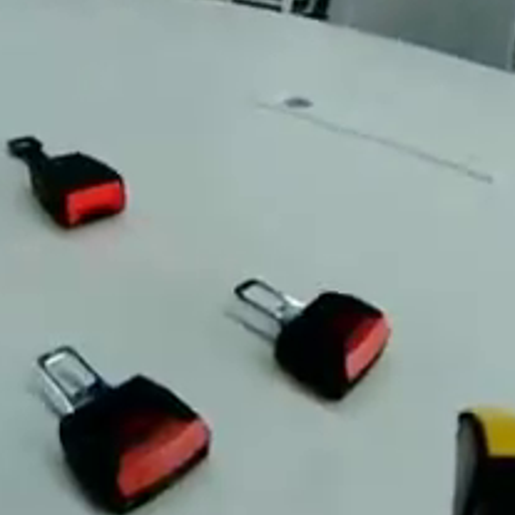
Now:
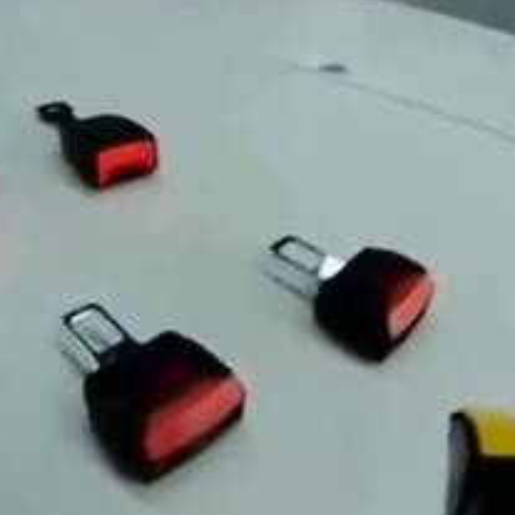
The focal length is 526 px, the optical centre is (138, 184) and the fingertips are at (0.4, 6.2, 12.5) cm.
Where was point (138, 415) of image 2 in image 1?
[111, 454]
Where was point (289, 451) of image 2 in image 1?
[254, 487]
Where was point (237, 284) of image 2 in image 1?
[202, 326]
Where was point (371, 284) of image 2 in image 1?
[330, 328]
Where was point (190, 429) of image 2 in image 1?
[159, 467]
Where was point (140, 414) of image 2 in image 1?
[113, 453]
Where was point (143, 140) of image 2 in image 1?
[111, 182]
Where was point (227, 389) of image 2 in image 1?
[193, 430]
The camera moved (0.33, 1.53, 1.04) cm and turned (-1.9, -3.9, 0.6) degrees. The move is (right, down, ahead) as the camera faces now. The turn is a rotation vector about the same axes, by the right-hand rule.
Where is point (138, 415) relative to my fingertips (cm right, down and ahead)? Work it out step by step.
Same point in image 1: (111, 454)
Lens distortion: too large to triangulate
Depth by eye ≈ 16.9 cm
Right of the camera ≈ 0.0 cm
Down from the camera ≈ 8.0 cm
From the fingertips = (right, down, depth) − fingertips = (0.0, 8.0, 16.9) − (0.4, 6.2, 12.5) = (-0.4, 1.8, 4.4) cm
Between the fingers? no
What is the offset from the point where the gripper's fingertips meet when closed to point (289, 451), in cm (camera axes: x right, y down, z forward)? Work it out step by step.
Same point in image 1: (254, 487)
Lens distortion: too large to triangulate
Depth by eye ≈ 18.0 cm
Right of the camera ≈ 5.9 cm
Down from the camera ≈ 10.4 cm
From the fingertips = (right, down, depth) − fingertips = (5.9, 10.4, 18.0) − (0.4, 6.2, 12.5) = (5.5, 4.2, 5.5) cm
Between the fingers? no
